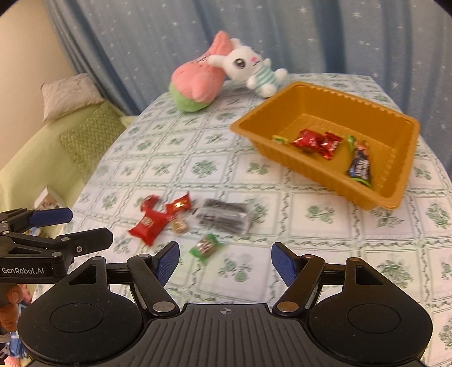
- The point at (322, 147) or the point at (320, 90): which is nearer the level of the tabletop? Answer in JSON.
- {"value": "point at (322, 147)"}
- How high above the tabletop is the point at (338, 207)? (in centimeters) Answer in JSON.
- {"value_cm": 0.0}
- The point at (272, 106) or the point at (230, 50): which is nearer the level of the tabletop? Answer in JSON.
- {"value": "point at (272, 106)"}
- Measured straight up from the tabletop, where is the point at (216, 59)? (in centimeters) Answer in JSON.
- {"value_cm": 12.7}
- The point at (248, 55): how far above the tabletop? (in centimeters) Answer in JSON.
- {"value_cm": 11.7}
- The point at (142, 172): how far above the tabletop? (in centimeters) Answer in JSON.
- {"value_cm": 0.0}
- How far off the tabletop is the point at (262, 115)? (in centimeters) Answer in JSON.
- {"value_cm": 5.4}
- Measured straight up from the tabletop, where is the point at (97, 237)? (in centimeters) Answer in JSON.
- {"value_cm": 13.5}
